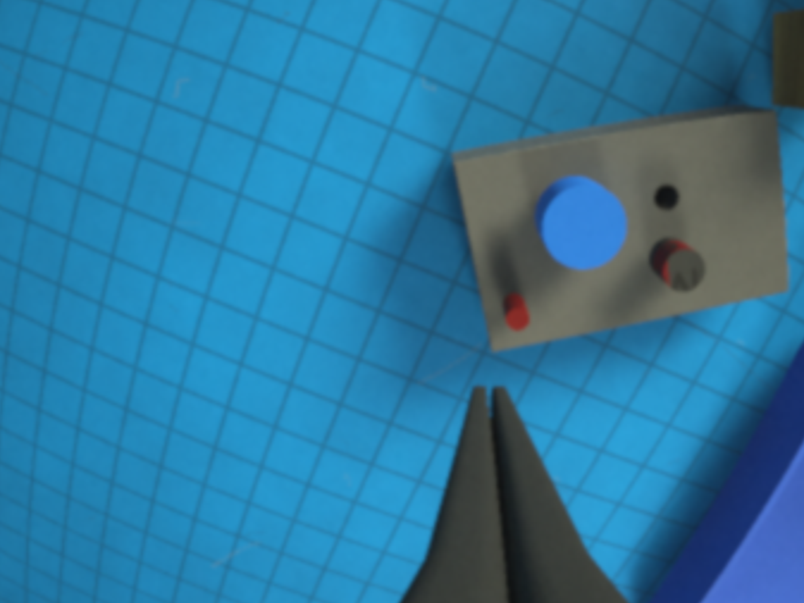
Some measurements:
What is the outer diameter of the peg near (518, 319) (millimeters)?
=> 8
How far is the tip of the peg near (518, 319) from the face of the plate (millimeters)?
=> 15
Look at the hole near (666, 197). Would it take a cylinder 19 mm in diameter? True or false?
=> false
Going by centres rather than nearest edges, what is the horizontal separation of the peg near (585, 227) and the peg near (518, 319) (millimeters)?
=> 37
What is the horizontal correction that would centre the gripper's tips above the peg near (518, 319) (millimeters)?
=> 15
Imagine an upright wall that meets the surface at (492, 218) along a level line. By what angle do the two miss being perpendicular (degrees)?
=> 0
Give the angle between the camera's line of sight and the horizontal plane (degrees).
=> 71
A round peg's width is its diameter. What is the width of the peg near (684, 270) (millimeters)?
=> 15
